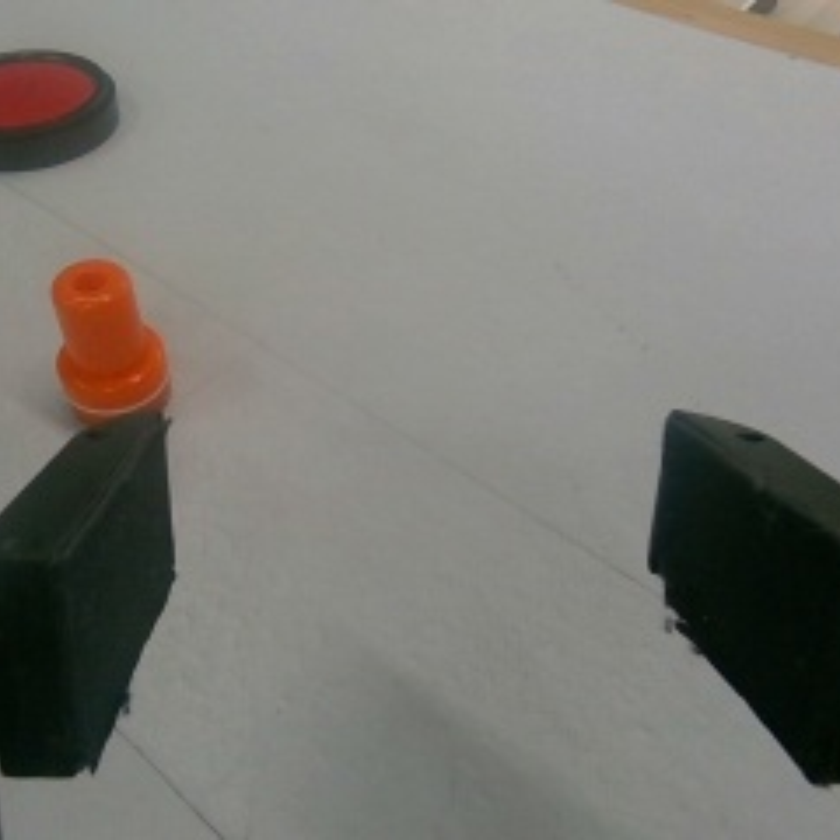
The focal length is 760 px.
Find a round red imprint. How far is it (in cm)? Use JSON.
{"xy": [19, 96], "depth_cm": 27.8}
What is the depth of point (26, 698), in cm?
6.9
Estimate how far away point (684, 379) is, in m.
0.206
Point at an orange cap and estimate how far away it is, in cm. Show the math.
Location: (113, 358)
Edge pixels: (62, 351), (150, 326)
Apparent span = √((150 - 62)² + (351 - 326)²) = 91 px
Physical span ≈ 2.1 cm
Depth = focal length · physical span / apparent span = 760 · 2.1 / 91 = 17.5 cm
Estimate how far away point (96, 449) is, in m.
0.089
